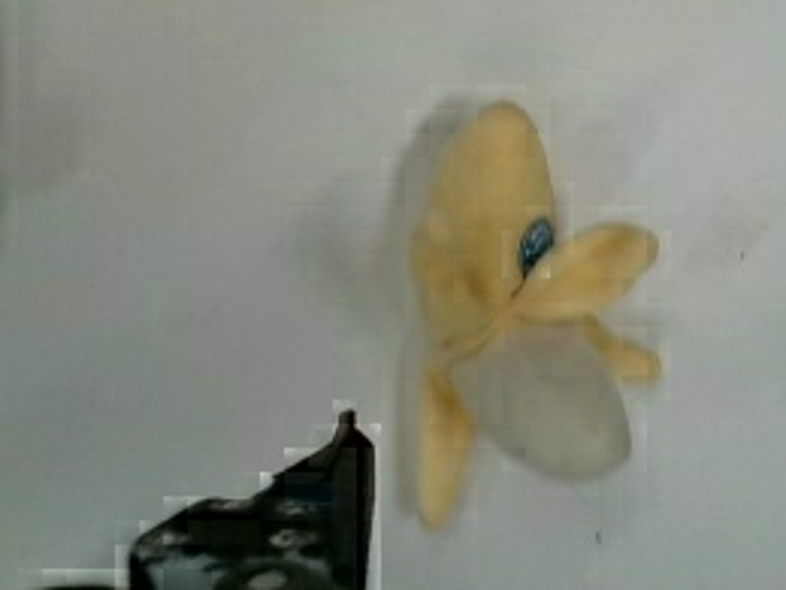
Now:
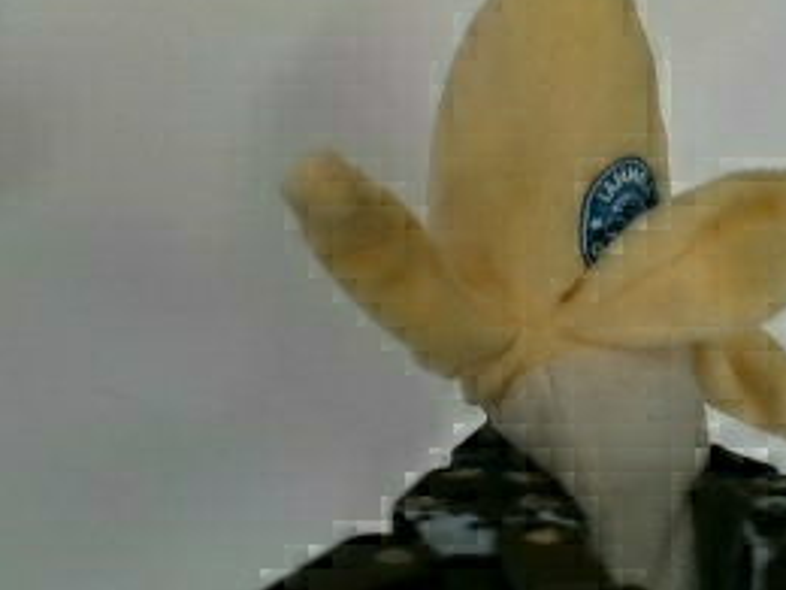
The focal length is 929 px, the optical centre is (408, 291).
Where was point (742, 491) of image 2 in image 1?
on the gripper
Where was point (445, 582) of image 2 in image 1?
on the gripper
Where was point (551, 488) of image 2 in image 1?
on the gripper
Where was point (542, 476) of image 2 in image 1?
on the gripper
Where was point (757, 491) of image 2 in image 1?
on the gripper
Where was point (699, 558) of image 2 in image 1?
on the gripper
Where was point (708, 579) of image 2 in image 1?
on the gripper
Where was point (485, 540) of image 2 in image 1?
on the gripper
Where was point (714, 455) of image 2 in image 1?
on the gripper
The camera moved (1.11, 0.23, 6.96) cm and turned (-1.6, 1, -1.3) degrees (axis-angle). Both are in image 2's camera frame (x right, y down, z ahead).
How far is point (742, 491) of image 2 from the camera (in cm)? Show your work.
In image 1: it moves with the camera, so can't triangulate
Depth ≈ 13.4 cm
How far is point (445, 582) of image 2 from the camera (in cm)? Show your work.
In image 1: it moves with the camera, so can't triangulate
Depth ≈ 10.9 cm
